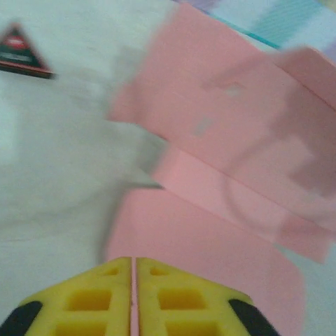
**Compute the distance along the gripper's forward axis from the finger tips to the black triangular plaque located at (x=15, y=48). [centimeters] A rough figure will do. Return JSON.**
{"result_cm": 20}

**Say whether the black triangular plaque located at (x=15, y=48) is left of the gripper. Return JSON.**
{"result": true}

